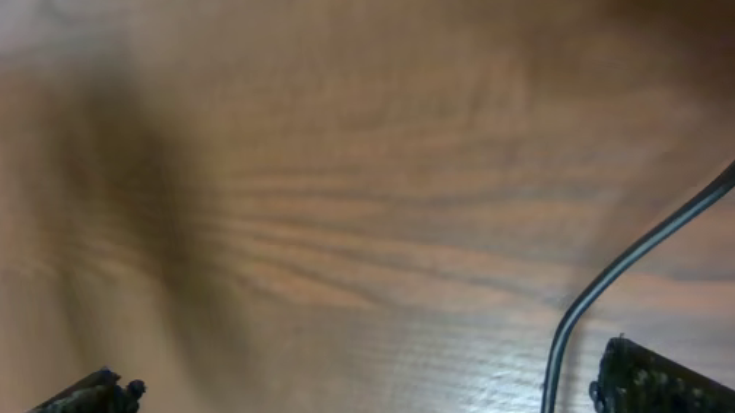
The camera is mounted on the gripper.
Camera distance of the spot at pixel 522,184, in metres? 0.200 m
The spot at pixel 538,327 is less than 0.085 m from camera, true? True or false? False
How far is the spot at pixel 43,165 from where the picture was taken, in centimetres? 43.4 cm
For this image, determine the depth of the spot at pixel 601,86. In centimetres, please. 18.3 cm
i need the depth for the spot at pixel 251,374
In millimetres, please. 289 mm
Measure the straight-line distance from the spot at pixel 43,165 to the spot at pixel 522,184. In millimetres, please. 442 mm
